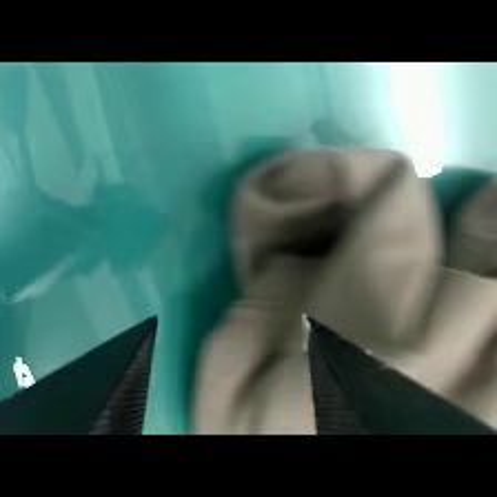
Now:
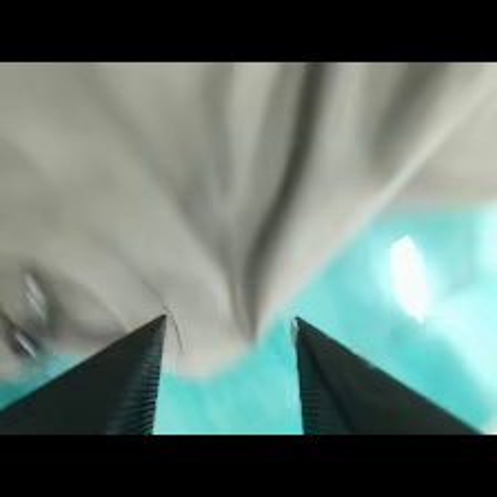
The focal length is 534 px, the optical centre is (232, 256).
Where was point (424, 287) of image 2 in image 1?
out of view
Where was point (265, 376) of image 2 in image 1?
out of view
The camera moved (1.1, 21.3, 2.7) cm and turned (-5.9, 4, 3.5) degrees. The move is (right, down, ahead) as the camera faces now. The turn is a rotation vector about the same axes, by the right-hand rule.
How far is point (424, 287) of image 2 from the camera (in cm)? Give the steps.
In image 1: out of view, so can't triangulate
Estimated depth: about 41.8 cm
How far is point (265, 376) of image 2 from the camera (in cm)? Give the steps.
In image 1: out of view, so can't triangulate
Estimated depth: about 36.3 cm
